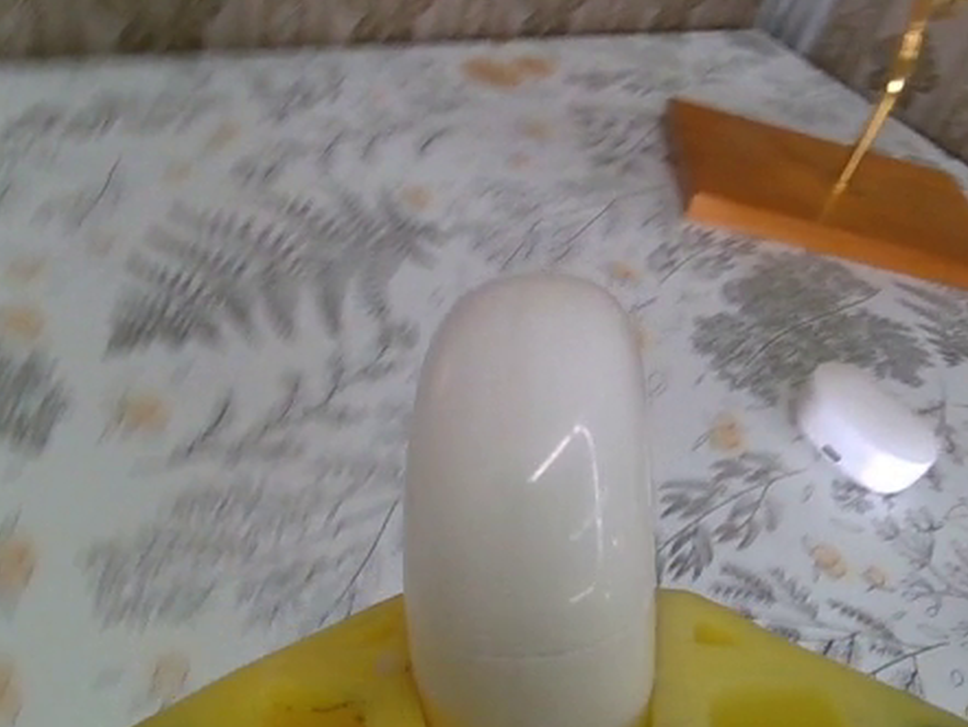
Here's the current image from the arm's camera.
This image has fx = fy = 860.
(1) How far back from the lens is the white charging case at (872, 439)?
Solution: About 34 cm
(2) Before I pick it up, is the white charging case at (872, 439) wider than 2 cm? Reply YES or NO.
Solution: YES
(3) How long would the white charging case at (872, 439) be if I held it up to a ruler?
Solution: About 5 cm
